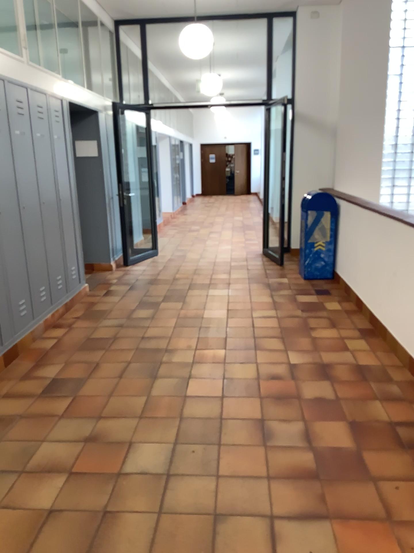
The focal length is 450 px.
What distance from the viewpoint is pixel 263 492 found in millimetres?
2111

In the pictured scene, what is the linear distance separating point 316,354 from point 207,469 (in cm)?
161

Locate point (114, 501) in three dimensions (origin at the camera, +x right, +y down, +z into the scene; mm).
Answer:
(-420, 1054, 2072)

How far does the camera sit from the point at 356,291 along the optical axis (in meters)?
4.64

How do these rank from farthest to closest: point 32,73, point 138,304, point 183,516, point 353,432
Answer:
point 138,304, point 32,73, point 353,432, point 183,516

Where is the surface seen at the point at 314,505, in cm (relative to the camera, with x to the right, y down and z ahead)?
(49, 105, 204)

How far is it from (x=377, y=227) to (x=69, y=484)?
3185 millimetres

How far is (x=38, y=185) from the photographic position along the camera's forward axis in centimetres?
414

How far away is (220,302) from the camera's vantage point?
16.1ft

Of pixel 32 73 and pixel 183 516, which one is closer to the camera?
pixel 183 516

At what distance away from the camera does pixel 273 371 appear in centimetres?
332

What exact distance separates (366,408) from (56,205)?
11.1 feet

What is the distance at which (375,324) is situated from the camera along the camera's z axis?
418 cm

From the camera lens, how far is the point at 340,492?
211cm

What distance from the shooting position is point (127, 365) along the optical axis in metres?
3.47

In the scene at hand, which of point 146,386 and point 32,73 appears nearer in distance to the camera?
point 146,386

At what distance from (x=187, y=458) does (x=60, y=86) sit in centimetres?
382

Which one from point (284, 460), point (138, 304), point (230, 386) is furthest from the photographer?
point (138, 304)

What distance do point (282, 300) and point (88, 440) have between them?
291cm

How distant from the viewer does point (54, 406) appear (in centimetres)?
291

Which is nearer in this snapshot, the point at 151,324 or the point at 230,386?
the point at 230,386

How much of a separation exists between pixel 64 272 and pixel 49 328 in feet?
2.51

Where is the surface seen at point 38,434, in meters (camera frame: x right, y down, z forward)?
(-0.96, 0.94, 2.61)
